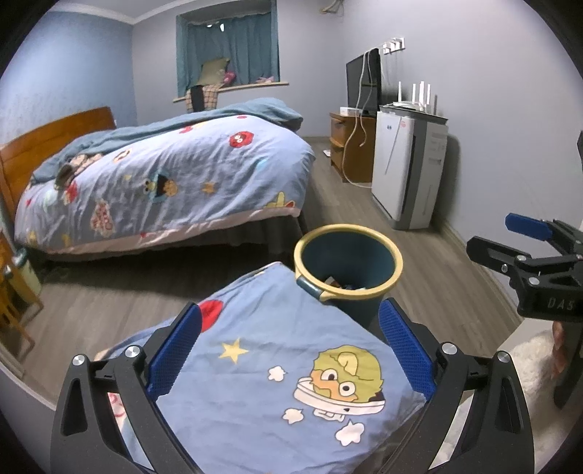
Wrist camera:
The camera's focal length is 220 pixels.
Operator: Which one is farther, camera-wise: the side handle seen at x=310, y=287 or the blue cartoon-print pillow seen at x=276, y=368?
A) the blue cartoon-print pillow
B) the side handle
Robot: B
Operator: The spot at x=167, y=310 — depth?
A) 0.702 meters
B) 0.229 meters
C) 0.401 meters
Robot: A
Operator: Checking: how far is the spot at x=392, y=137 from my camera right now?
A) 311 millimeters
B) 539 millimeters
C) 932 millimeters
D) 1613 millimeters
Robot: C
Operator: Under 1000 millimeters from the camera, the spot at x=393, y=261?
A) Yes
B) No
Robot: A
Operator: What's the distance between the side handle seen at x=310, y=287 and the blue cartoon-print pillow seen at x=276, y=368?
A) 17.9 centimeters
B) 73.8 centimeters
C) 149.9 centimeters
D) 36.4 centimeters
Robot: A
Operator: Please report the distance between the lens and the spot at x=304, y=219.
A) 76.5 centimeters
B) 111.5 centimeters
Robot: A
